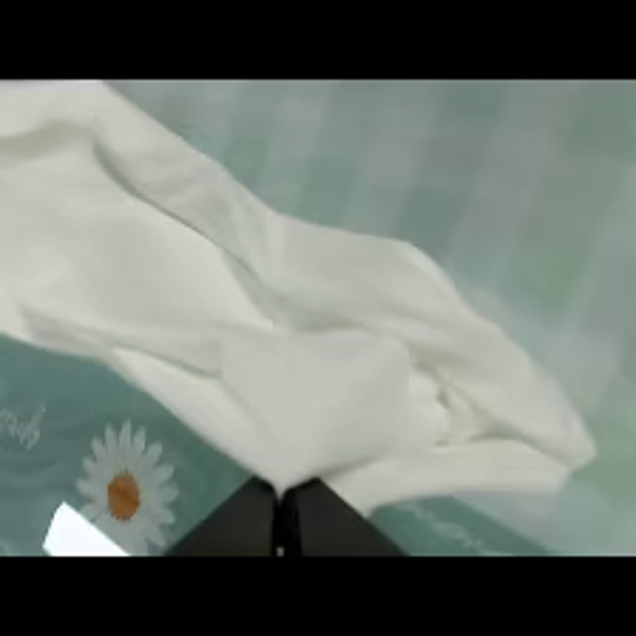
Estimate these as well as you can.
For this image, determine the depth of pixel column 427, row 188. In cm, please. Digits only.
36.8
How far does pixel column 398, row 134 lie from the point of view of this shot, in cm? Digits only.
37.1
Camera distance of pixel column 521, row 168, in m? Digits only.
0.343
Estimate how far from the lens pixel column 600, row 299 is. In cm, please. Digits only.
33.5
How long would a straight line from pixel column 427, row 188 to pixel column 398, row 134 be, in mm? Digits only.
35
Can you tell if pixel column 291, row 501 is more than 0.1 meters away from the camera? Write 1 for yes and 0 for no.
1
